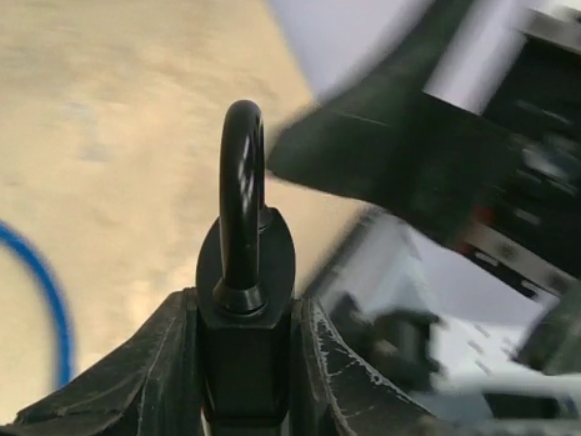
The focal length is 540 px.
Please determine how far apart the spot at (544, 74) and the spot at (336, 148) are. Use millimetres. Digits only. 88
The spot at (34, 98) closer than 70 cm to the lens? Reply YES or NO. YES
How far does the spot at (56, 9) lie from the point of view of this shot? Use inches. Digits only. 18.2
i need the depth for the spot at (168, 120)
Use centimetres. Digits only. 53.6
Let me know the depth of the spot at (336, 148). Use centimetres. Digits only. 18.6
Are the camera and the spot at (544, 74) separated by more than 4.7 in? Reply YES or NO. YES
